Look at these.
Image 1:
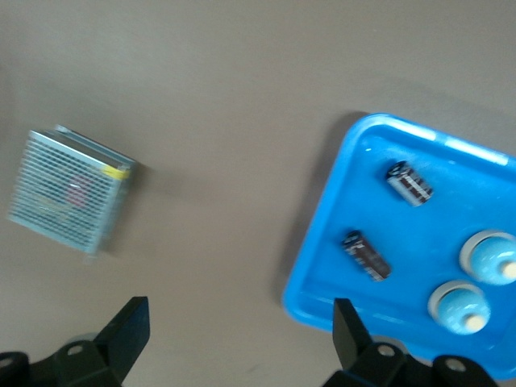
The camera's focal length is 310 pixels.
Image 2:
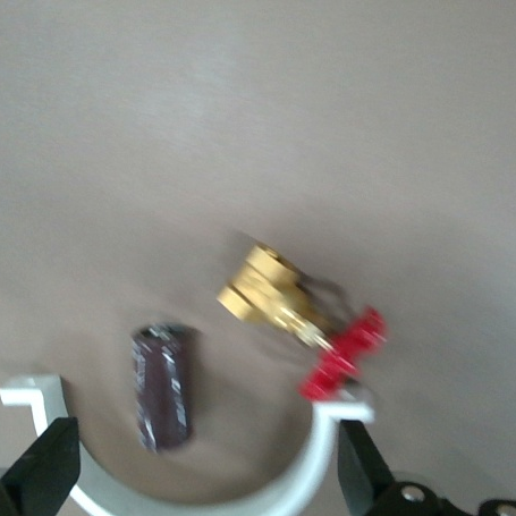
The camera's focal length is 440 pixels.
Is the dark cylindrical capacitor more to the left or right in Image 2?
Left
